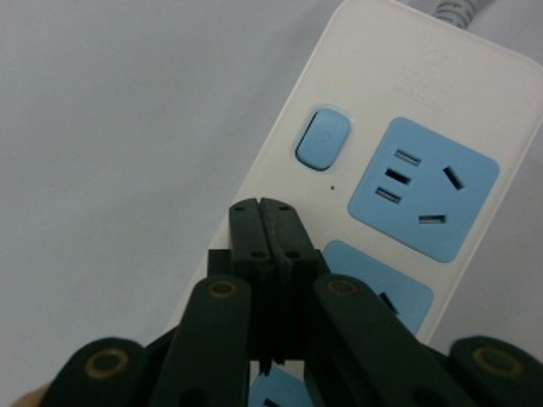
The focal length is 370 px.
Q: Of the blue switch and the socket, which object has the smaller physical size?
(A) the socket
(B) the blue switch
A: B
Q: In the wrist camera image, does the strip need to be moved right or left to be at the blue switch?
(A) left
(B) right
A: A
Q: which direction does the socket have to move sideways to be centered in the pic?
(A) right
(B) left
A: B
